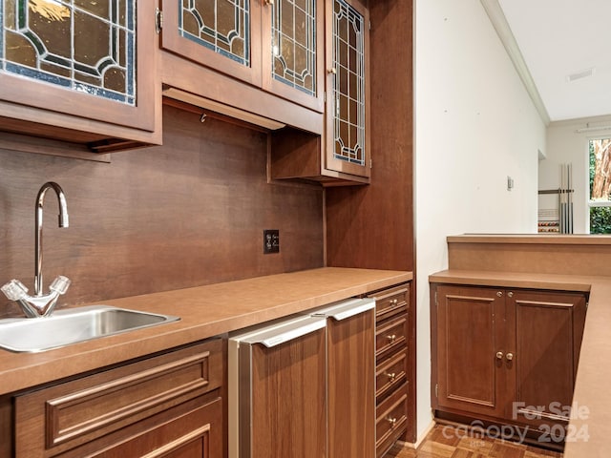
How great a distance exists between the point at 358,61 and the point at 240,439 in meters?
1.90

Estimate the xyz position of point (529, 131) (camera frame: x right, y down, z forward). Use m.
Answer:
(3.02, -1.32, 5.90)

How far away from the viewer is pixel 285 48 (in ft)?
5.76

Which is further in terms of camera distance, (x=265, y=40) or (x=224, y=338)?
(x=265, y=40)

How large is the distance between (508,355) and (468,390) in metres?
0.30

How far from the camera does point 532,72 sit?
5.14m

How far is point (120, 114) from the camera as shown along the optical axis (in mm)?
1149

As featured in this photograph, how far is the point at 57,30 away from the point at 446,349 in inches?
90.4

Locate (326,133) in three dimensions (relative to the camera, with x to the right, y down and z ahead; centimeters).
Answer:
(10, -44, 202)

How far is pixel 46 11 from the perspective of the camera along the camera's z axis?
3.28 feet

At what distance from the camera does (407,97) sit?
2309 mm

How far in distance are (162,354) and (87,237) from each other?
0.59m

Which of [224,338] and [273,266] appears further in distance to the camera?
[273,266]

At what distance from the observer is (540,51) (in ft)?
14.8

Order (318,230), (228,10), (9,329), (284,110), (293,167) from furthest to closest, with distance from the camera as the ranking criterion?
(318,230)
(293,167)
(284,110)
(228,10)
(9,329)

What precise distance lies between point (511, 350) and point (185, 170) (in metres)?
1.86

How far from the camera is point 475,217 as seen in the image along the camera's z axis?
352cm

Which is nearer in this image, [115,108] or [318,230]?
[115,108]

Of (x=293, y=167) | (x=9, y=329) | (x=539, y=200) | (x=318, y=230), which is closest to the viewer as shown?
(x=9, y=329)

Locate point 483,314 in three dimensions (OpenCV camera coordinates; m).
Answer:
(0.96, 0.46, 2.35)

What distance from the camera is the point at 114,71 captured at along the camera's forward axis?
3.72 ft

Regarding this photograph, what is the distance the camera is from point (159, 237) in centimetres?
162

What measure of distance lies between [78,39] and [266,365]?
38.0 inches
